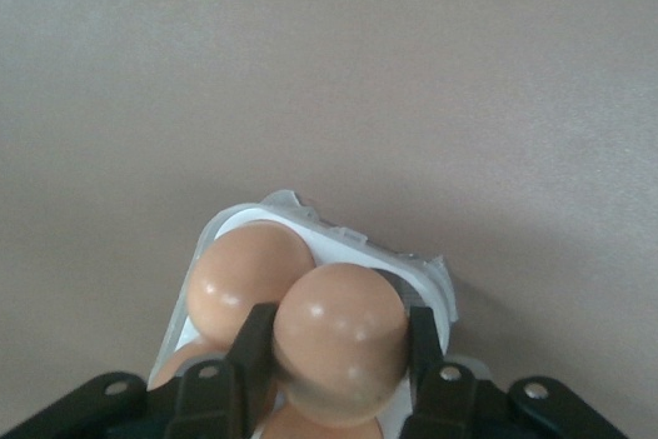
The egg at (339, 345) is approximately 0.038 metres in width.
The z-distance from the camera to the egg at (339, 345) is 0.130 metres.
